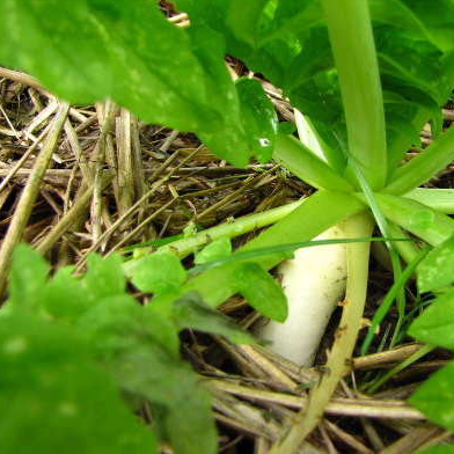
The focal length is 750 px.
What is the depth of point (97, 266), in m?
0.466
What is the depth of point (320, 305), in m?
0.664
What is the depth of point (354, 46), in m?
0.547
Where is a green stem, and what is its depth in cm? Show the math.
Position in the image: (275, 235)
Opposite edges: (187, 288), (349, 196)
Apparent span = sqrt((349 - 187)**2 + (288 - 196)**2) = 186 px
Real span ~ 15.8 cm
Depth = focal length * real span / apparent span = 750 * 15.8 / 186 = 63.7 cm
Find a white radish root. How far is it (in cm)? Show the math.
Position in the image: (308, 298)
Opposite edges: (286, 358), (336, 225)
Apparent span = sqrt((336 - 286)**2 + (358 - 225)**2) = 142 px
Real span ~ 12.6 cm
Depth = focal length * real span / apparent span = 750 * 12.6 / 142 = 66.5 cm
